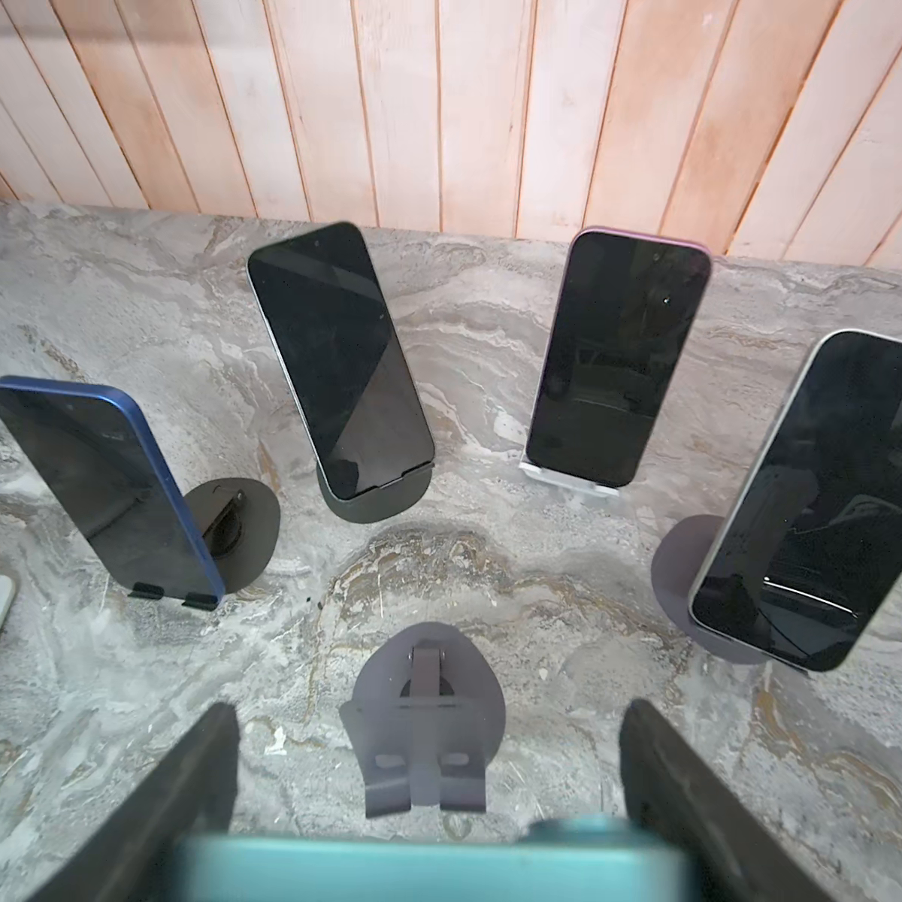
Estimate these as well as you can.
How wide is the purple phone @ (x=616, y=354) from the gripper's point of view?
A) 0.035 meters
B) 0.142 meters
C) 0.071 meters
C
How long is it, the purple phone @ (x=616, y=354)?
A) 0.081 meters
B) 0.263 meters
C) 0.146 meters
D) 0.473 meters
C
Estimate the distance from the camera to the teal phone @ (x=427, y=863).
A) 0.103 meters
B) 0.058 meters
B
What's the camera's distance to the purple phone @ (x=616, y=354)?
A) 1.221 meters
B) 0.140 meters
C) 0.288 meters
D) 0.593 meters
C
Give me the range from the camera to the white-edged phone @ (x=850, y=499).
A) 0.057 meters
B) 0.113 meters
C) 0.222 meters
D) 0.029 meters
C
